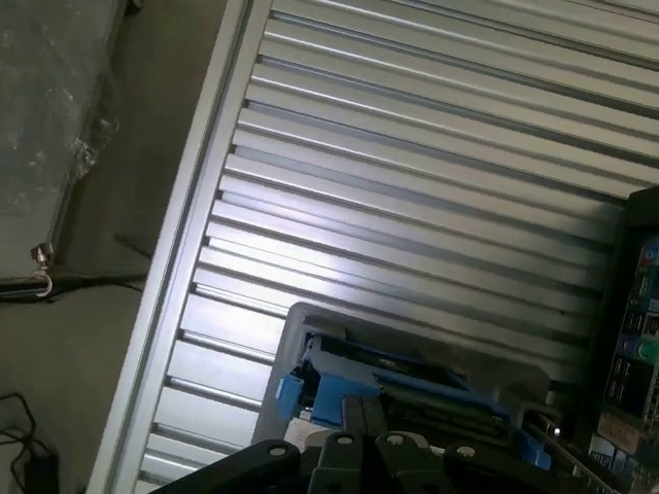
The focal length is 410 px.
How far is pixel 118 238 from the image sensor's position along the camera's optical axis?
1.176 meters

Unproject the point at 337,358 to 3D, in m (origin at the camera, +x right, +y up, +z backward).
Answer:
(0.004, -0.056, -0.212)

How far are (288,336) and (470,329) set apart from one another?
0.146 metres

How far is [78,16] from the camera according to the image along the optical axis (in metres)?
1.057

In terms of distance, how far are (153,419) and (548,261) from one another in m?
0.346

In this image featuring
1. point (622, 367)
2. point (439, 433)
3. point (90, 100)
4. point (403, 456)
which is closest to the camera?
point (403, 456)

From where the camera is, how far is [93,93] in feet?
3.550

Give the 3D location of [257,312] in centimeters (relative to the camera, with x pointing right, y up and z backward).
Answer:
(-5.8, -4.9, -33.1)

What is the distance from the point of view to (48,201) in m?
1.050

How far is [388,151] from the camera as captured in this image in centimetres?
33.4

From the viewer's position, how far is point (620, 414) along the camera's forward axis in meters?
0.282

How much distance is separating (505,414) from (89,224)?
1.274 metres

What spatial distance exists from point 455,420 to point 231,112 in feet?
0.939

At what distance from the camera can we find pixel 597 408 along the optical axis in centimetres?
30.2

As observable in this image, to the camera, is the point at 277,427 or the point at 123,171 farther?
the point at 123,171

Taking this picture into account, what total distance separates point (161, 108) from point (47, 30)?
30.7 cm

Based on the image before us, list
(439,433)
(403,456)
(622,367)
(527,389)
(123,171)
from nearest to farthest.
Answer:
(403,456)
(439,433)
(622,367)
(527,389)
(123,171)

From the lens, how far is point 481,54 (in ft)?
1.103

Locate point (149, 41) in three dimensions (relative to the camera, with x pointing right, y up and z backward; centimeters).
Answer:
(-53.7, 63.1, -120.3)

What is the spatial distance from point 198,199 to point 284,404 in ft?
0.720

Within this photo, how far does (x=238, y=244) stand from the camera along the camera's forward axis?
0.336 metres

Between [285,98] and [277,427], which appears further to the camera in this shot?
[285,98]

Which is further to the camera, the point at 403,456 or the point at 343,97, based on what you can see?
the point at 343,97
